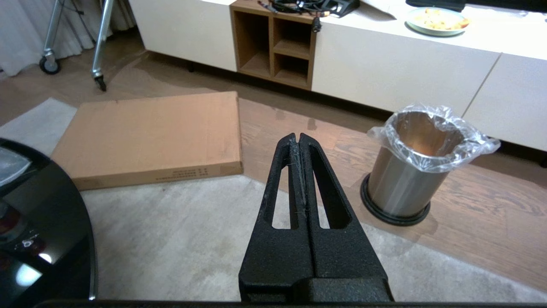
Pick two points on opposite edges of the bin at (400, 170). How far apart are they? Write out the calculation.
True span ≈ 38.7 cm
Opposite edges: (364, 205), (457, 117)
Apparent span = √((457 - 364)² + (205 - 117)²) = 128 px
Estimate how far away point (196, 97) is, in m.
1.283
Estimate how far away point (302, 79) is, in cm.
127.2
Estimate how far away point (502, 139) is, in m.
0.989
